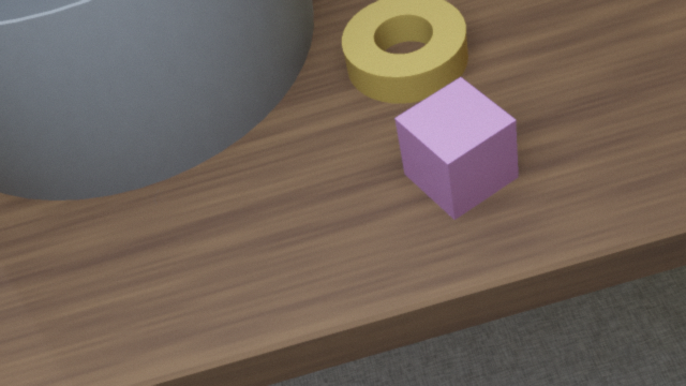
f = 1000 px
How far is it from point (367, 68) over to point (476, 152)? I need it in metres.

approx. 0.098 metres

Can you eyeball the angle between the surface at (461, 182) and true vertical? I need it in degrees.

approx. 0 degrees

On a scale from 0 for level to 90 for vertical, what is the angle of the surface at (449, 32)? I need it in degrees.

approx. 0 degrees

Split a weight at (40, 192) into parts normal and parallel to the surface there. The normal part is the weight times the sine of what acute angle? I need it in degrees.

approx. 5 degrees

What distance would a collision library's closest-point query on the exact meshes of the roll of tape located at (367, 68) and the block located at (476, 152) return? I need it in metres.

approx. 0.033 metres

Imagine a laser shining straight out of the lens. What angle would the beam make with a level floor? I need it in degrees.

approx. 48 degrees

